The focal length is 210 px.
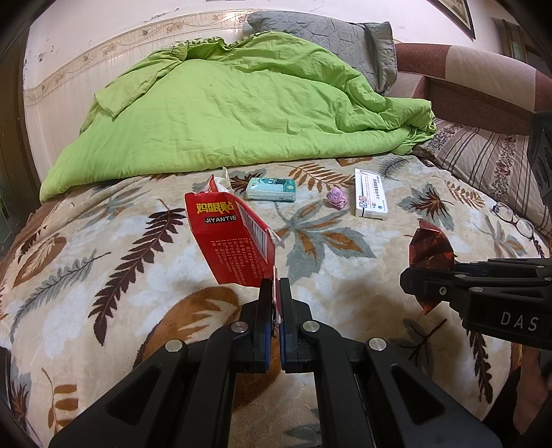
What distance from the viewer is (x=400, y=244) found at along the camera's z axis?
24.1 cm

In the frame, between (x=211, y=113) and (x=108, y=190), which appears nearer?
(x=108, y=190)

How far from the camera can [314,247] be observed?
243 mm

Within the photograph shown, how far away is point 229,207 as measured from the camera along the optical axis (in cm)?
10.7

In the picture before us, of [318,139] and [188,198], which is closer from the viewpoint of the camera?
[188,198]

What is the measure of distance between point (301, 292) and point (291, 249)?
0.06 meters

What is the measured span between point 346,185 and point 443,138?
517 mm

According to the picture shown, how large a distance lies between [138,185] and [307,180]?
0.37 metres

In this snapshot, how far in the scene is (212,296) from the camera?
0.615 ft

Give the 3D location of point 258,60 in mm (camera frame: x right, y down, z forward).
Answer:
(-58, -585, 557)

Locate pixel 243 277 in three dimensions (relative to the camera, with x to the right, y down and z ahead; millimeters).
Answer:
(-22, 32, 139)

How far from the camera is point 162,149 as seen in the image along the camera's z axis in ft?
1.35

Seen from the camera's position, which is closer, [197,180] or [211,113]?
[197,180]

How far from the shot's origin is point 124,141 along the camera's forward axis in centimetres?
38.7

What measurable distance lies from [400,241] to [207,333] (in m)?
0.25

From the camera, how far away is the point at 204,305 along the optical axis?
17.7 cm

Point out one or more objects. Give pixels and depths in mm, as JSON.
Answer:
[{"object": "green quilt", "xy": [224, 103], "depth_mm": 474}, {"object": "bed", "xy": [138, 293], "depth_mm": 179}, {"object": "red carton", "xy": [229, 241], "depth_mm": 120}]

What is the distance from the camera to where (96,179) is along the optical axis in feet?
1.24
